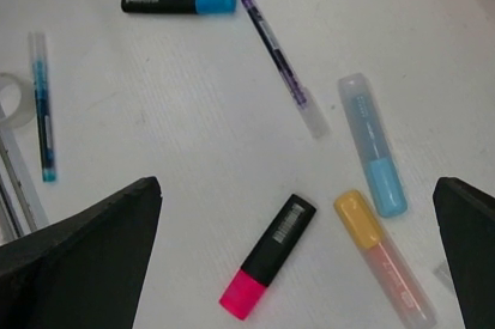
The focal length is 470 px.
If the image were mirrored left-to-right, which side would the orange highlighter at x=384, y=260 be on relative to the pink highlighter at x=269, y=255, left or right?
left
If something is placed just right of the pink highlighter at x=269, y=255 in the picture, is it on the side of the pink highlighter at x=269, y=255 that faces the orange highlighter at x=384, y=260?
yes
